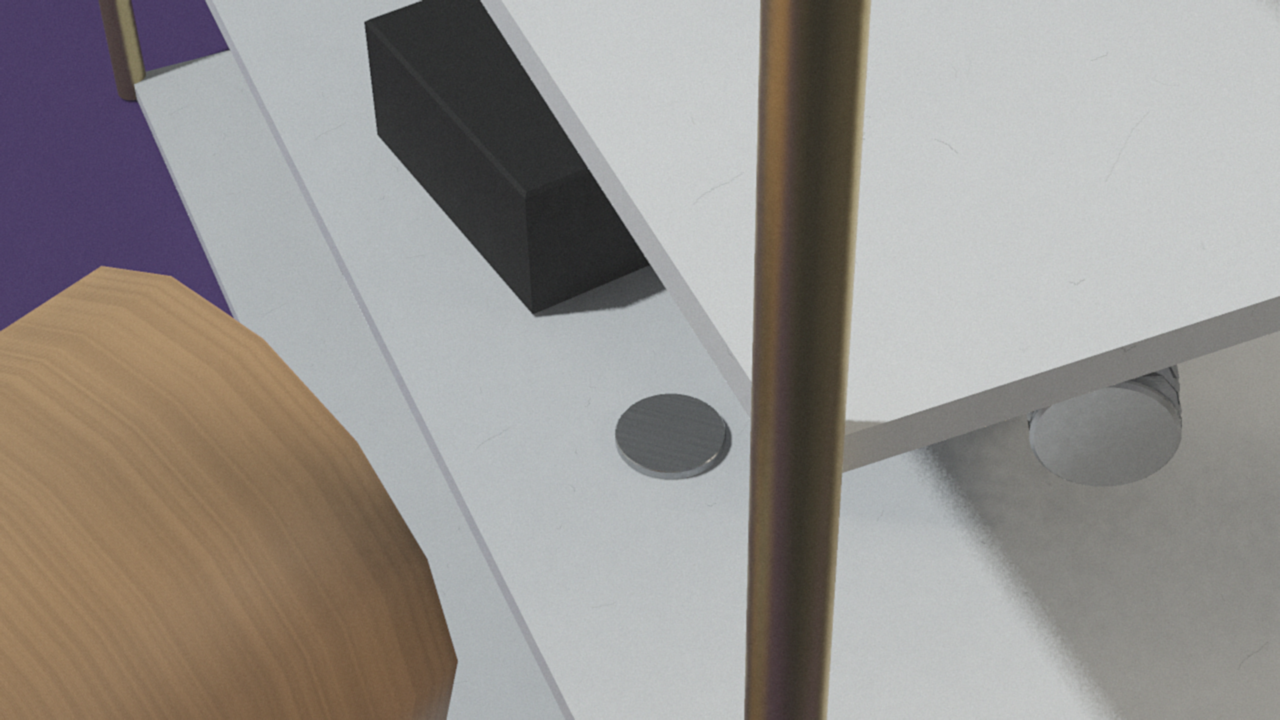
depth of the point at (770,55)
I need it in inches.
Answer: 8.3 inches
depth of the coin at (670,436)
I need it in inches.
Answer: 17.1 inches
depth of the point at (947,618)
I need it in inches.
Answer: 15.9 inches
depth of the point at (449,402)
I need it in inches.
Answer: 17.5 inches
depth of the point at (914,366)
I need it in inches.
Answer: 10.1 inches
depth of the point at (185,447)
I need it in inches.
Answer: 9.5 inches
